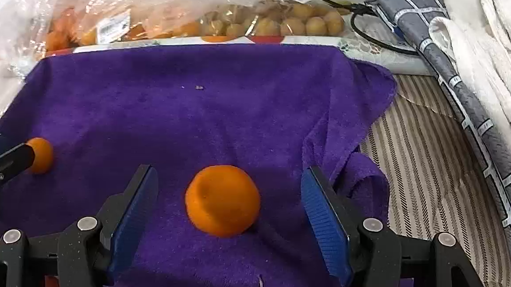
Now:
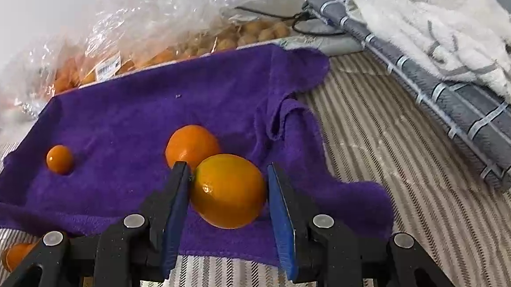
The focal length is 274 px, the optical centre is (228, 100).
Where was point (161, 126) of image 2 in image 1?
[176, 130]
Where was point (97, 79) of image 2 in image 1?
[98, 41]
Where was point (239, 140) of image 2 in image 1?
[281, 180]
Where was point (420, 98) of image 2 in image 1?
[489, 172]
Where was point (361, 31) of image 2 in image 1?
[447, 67]
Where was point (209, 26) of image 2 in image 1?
[252, 2]
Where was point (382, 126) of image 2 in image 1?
[442, 190]
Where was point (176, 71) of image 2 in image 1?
[201, 56]
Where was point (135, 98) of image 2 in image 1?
[143, 79]
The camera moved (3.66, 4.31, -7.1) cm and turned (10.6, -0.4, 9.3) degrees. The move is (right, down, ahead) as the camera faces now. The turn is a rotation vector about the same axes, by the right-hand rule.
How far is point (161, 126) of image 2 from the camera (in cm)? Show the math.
Same point in image 1: (176, 130)
Lens distortion: small
Corrected for the turn = (176, 130) rotated by (-10.6, 0.4, -9.3) degrees = (186, 191)
Shift in y = 191 − 126 = 65 px
Pixels from centre = 191 − 100 = 91 px
Depth = (focal length × move down − pixels from centre × move ahead) / shift = (274 × 4.31 − 91 × (-7.1)) / 65 = (1180.94 − (-646.1)) / 65 = 1827.04 / 65 = 28.1 cm
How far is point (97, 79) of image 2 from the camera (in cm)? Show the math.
Same point in image 1: (98, 41)
Lens distortion: too large to triangulate
Depth ≈ 40.1 cm
